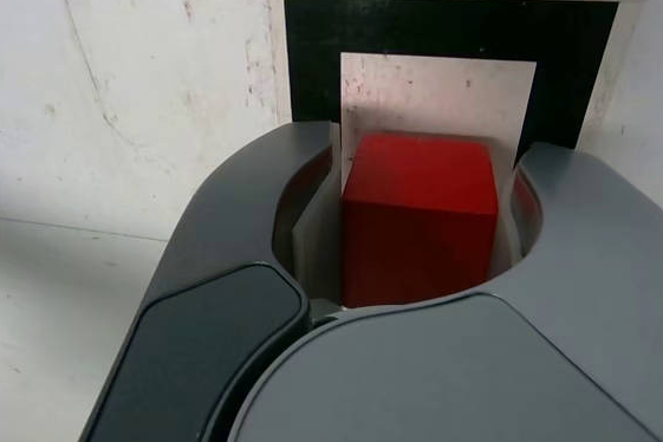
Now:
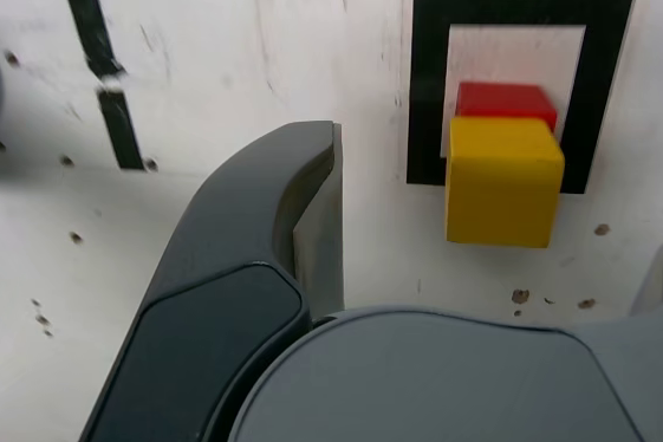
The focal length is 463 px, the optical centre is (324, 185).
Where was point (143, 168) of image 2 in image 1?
out of view
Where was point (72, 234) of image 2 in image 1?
out of view
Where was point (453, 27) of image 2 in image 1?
[345, 52]
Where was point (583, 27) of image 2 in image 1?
[532, 65]
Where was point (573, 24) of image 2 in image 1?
[519, 59]
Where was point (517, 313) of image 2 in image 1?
hidden
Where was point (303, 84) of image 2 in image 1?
[150, 120]
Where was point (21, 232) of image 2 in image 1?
out of view
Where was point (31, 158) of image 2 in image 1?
out of view
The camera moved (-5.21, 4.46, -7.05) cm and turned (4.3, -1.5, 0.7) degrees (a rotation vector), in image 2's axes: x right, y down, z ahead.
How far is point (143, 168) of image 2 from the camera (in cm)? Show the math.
Same point in image 1: out of view, so can't triangulate
Depth by eye ≈ 30.7 cm
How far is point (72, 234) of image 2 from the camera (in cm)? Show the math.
Same point in image 1: out of view, so can't triangulate
Depth by eye ≈ 35.3 cm
